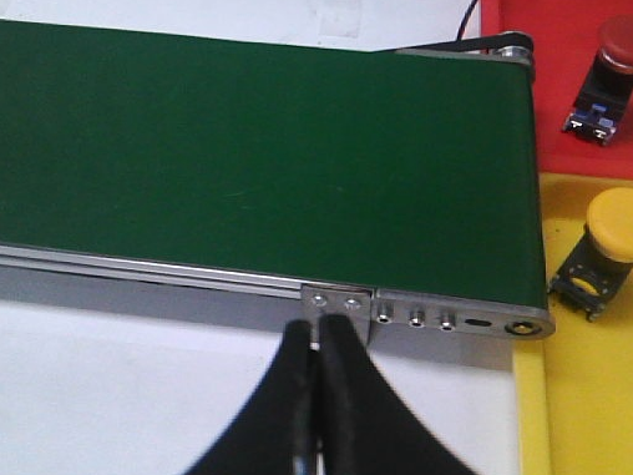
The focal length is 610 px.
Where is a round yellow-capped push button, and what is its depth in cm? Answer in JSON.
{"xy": [631, 226], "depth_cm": 28.4}
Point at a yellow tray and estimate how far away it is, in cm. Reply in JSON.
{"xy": [617, 390], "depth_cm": 31.9}
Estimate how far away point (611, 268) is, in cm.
30.0
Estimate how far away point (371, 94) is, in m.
0.340
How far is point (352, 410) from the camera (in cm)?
8.2
